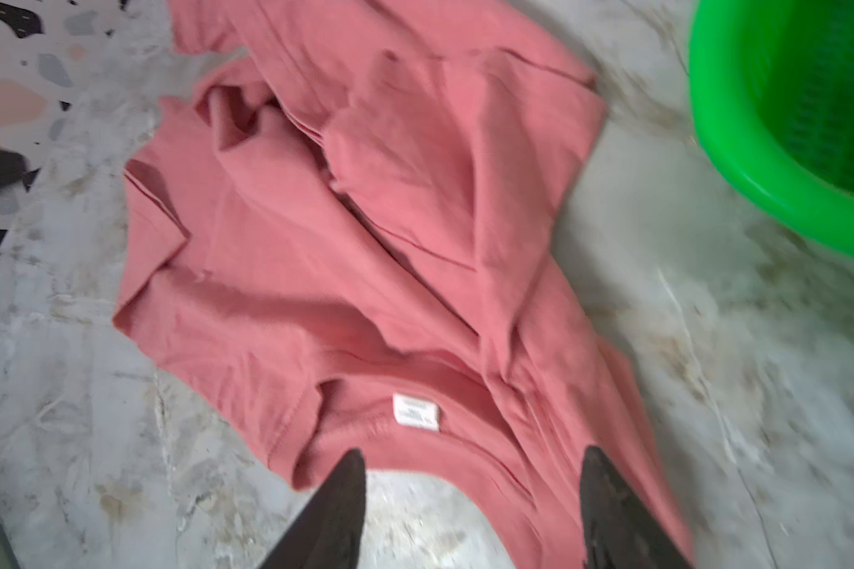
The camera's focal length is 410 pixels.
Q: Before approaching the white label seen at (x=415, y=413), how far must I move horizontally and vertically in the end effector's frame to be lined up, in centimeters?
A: In the tool frame, pointing the fingers straight at the white label seen at (x=415, y=413) calls for a shift of 2.9 cm to the left and 9.4 cm down.
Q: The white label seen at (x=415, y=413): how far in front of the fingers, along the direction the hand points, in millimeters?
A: That'd be 96 mm.
